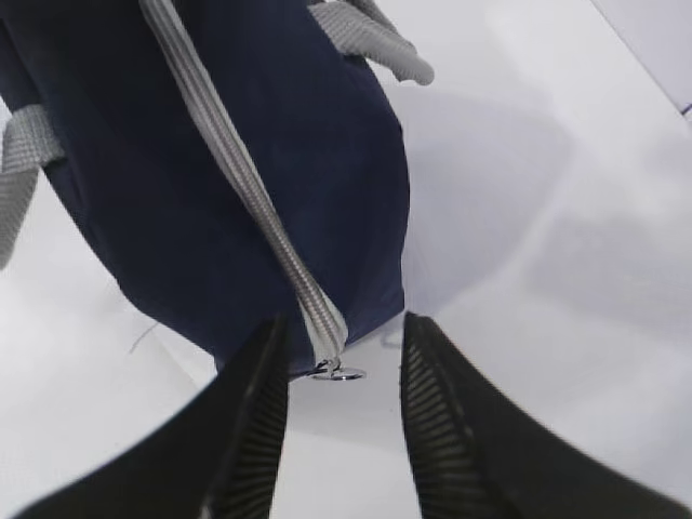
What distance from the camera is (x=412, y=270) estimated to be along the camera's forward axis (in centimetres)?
35.7

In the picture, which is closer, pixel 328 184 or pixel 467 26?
pixel 328 184

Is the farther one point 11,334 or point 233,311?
point 11,334

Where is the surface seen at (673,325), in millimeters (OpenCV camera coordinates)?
(212, 57, 350)

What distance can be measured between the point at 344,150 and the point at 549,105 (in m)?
0.29

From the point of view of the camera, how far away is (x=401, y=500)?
313 millimetres

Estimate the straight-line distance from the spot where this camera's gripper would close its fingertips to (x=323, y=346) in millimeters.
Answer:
66

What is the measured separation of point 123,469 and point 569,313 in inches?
13.19

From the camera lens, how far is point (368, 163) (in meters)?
0.17

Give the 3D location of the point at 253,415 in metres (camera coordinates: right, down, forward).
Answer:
(-0.014, 0.027, 0.081)

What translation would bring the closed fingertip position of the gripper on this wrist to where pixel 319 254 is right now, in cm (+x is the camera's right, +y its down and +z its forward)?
(-0.8, -2.0, 5.4)

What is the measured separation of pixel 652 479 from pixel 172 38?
0.35m

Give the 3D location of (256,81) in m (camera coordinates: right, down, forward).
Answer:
(-0.029, -0.050, 0.169)

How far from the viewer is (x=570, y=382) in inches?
13.29

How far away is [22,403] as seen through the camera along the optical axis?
1.056ft

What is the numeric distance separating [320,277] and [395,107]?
0.25 metres

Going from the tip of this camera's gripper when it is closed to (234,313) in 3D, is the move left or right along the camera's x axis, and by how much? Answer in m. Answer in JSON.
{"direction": "left", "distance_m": 0.036}

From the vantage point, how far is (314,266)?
0.17 m

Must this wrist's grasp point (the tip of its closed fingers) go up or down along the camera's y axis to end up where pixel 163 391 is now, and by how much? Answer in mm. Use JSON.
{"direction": "down", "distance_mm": 68}

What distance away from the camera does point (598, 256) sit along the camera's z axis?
1.195 ft

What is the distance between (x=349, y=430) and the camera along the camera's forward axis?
1.061ft

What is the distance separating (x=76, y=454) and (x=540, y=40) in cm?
43.3

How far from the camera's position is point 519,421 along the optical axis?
0.255 feet

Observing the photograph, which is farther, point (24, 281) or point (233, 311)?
point (24, 281)

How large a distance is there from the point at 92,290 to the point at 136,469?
1.028ft
